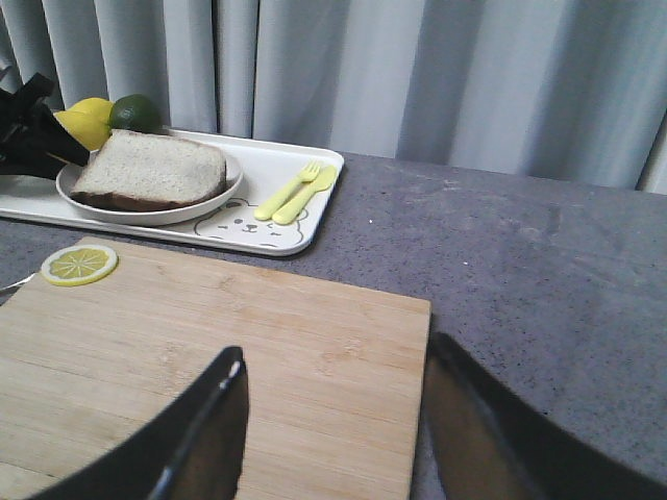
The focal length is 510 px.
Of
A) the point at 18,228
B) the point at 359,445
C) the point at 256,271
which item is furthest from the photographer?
the point at 18,228

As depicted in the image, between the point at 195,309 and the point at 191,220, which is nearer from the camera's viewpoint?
the point at 195,309

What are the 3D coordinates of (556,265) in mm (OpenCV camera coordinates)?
(228, 27, 522)

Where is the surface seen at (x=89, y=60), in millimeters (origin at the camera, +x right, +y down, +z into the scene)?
(-379, -279, 814)

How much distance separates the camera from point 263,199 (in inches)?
23.47

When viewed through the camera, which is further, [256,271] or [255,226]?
[255,226]

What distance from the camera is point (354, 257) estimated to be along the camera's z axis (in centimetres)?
50.9

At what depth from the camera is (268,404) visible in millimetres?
330

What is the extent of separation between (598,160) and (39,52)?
856mm

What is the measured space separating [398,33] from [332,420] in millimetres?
527

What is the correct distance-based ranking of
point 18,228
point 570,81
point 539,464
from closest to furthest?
point 539,464 < point 18,228 < point 570,81

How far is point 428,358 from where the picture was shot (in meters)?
0.105

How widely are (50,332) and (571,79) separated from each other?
25.61 inches

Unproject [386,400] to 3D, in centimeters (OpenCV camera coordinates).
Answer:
(3.7, 10.7, 33.8)

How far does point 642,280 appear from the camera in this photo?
507mm

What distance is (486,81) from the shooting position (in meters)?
0.698

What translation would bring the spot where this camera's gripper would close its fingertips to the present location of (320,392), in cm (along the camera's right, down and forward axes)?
(-1.0, 7.0, 22.5)

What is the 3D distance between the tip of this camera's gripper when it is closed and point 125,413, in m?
0.253

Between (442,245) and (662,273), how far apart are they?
0.717ft

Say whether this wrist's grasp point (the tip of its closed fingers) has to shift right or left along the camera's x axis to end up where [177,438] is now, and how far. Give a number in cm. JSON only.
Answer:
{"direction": "left", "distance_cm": 2.6}

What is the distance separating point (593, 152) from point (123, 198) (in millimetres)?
609

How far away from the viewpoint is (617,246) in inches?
22.13

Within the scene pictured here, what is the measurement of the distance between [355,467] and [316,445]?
0.027 metres

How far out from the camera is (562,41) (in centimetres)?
63.3

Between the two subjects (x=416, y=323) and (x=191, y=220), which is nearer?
(x=416, y=323)

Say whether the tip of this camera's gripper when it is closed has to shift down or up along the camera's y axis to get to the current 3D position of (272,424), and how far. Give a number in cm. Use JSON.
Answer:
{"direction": "down", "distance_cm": 8.3}

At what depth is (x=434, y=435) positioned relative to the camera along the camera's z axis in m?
0.107
